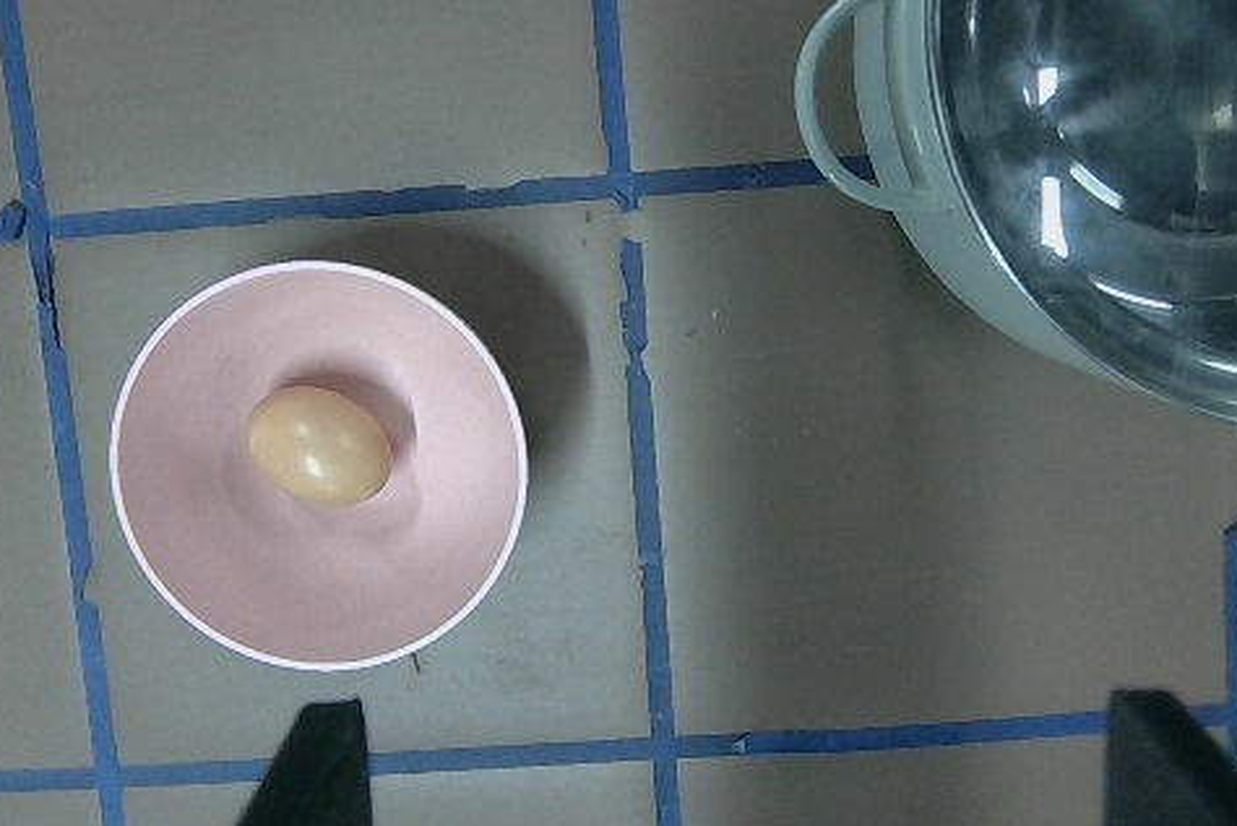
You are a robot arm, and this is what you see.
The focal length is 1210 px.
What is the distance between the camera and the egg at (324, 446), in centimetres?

45.7 centimetres

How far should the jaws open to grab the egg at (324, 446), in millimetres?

55 millimetres

